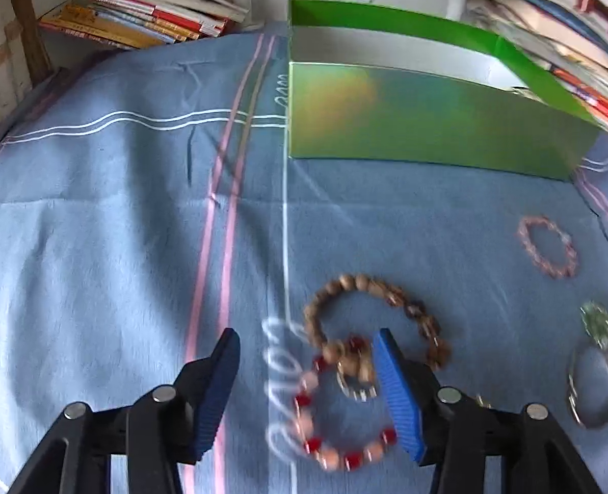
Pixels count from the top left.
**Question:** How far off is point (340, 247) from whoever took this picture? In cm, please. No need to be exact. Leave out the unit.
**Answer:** 17

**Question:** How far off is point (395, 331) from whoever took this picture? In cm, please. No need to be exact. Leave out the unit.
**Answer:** 15

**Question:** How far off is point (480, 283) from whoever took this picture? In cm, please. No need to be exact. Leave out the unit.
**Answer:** 16

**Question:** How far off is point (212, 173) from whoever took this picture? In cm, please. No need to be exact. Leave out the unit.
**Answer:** 20

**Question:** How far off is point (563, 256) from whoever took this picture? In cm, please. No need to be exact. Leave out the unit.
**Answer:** 17

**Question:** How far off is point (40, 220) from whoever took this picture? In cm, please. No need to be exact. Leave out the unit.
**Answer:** 18

